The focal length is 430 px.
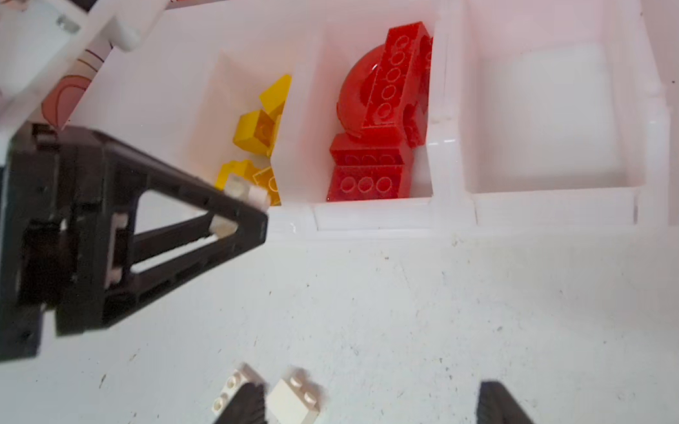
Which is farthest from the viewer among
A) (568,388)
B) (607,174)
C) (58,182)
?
(607,174)

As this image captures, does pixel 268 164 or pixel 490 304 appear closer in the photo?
pixel 490 304

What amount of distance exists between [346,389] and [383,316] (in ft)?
0.170

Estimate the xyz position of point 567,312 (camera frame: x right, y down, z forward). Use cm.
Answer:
(14.4, 5.8, 27.3)

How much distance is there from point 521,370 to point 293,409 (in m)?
0.152

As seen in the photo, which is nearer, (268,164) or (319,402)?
(319,402)

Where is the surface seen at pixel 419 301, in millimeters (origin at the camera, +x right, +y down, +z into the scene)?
(58, 59, 319)

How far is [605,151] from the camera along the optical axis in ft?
0.967

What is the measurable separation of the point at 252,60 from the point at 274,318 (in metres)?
0.233

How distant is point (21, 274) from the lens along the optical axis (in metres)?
0.153

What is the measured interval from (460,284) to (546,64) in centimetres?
18.6

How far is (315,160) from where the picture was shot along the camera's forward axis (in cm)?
34.4

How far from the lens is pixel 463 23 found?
29.9 centimetres

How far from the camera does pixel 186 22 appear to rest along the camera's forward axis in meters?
0.648

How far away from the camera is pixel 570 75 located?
32.8 centimetres

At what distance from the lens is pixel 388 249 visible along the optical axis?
0.345 m

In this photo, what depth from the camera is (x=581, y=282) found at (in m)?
0.275

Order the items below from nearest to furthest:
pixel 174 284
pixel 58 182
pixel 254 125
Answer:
pixel 58 182, pixel 174 284, pixel 254 125

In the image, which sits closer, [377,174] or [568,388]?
[568,388]

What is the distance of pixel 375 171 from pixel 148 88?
423mm

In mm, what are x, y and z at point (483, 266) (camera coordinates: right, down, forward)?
(102, 35, 306)

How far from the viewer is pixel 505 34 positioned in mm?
340

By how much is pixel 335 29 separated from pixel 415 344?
25.1 cm
